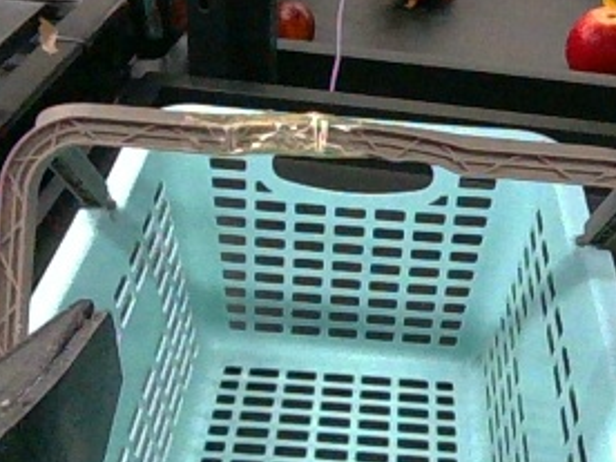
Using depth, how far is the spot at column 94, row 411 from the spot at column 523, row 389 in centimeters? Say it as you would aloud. forty-nine centimetres
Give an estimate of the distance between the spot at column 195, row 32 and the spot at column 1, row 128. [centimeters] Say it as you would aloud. twenty-eight centimetres
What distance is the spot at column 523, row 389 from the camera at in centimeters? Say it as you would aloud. fifty-five centimetres
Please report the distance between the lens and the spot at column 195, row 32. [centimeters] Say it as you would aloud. eighty-nine centimetres
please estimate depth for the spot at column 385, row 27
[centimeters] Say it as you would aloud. one hundred eighteen centimetres
